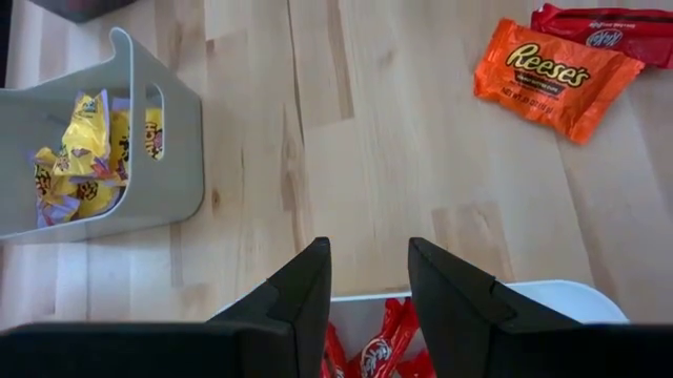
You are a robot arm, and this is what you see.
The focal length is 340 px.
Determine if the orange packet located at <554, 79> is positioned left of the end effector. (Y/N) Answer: N
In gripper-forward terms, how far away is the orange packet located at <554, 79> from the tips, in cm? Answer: 12.3 cm
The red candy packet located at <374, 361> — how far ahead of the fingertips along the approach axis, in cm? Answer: 6.0 cm
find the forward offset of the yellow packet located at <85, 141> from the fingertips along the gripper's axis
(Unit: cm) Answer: 16.8 cm
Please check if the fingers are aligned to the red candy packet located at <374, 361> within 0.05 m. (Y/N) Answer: N
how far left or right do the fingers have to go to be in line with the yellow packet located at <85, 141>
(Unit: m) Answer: Left 0.212 m
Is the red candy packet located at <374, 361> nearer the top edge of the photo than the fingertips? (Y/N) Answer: N
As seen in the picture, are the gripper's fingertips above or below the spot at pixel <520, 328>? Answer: Above
